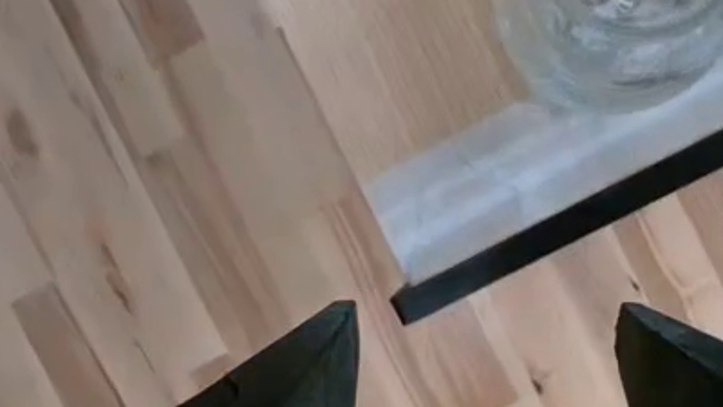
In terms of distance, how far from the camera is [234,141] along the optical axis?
1.335 ft

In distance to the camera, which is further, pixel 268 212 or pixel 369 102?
pixel 268 212

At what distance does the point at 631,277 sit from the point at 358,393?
19.3 centimetres

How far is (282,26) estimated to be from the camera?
0.241m

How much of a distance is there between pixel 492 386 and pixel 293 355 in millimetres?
315

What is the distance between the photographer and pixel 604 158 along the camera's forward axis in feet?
0.690

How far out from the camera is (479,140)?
0.222m

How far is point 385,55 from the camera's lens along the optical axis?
9.10 inches

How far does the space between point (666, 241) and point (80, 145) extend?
397mm

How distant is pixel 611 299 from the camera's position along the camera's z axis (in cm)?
34.8

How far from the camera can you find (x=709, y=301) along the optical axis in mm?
333

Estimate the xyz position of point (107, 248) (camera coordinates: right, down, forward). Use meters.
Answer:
(-0.174, 0.032, 0.432)

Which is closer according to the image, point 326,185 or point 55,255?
point 326,185

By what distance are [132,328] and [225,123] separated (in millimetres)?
157

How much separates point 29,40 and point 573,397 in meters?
0.441

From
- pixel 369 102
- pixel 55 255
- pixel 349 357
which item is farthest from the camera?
pixel 55 255

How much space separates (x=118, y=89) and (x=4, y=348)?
206mm

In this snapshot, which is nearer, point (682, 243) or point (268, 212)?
point (682, 243)

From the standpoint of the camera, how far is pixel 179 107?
416 millimetres

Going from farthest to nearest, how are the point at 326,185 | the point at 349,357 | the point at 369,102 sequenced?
the point at 326,185
the point at 369,102
the point at 349,357

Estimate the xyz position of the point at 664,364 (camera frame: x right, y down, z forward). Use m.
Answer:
(0.045, 0.024, 0.080)

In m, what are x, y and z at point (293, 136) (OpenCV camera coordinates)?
(-0.043, -0.044, 0.397)

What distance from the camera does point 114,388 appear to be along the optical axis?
1.423 ft
